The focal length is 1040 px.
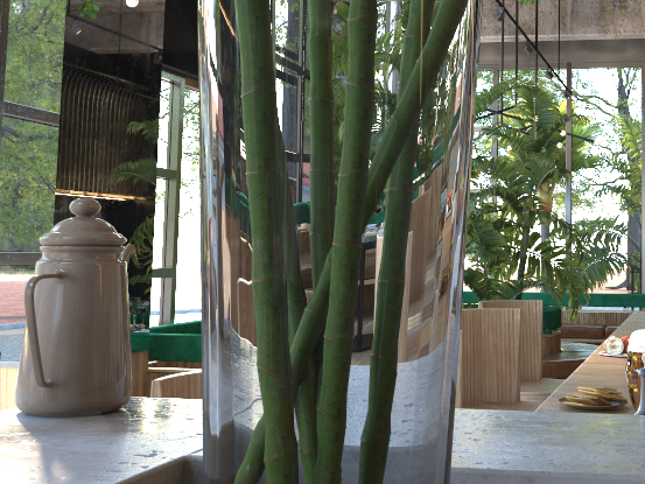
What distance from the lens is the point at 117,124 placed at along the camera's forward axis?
248 inches

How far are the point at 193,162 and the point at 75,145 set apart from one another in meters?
2.24

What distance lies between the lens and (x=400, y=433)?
669 millimetres

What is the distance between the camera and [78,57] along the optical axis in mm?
5910

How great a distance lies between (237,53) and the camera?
0.67 m

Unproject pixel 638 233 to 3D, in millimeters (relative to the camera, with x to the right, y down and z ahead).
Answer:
(3930, -72, 12604)

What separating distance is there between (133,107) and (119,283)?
5.38m

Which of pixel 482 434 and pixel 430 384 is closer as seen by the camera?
pixel 430 384

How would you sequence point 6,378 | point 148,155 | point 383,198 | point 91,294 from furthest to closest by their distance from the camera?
point 148,155
point 6,378
point 91,294
point 383,198

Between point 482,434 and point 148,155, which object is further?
point 148,155

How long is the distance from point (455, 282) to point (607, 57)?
12.7 metres

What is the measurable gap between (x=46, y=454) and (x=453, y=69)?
53cm

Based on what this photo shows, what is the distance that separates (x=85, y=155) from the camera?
6.01 meters

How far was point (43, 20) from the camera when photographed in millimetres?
5824

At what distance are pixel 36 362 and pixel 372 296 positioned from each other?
59 cm

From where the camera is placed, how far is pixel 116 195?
6.32m

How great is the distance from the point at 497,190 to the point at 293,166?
8.69 metres

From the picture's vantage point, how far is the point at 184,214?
26.4 ft

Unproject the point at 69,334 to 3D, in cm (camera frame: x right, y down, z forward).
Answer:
(-26, 9, 118)

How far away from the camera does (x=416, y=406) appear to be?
2.22 feet

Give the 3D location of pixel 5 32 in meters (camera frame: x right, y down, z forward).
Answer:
(-1.68, -1.14, 5.90)

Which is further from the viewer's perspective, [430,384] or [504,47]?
[504,47]

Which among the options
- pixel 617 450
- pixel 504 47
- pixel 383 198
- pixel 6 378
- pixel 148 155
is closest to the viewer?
pixel 383 198
